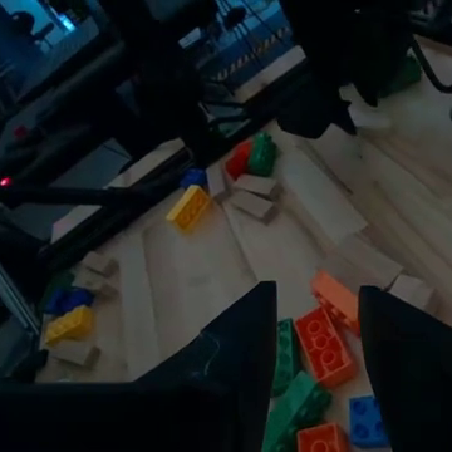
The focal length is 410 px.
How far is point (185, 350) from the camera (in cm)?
6.8
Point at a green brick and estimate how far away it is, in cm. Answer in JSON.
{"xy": [298, 413], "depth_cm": 31.3}
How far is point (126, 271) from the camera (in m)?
0.60
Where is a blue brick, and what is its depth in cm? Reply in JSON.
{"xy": [368, 432], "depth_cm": 29.0}
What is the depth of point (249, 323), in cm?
7.8
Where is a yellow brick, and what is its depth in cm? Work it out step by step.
Location: (186, 212)
Edge pixels: (176, 226), (203, 191)
Apparent span = sqrt((203 - 176)**2 + (226 - 191)**2) = 44 px
Real span ~ 6.3 cm
Depth = focal length * real span / apparent span = 410 * 6.3 / 44 = 58.7 cm
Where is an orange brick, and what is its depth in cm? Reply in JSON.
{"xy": [334, 295], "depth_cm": 36.3}
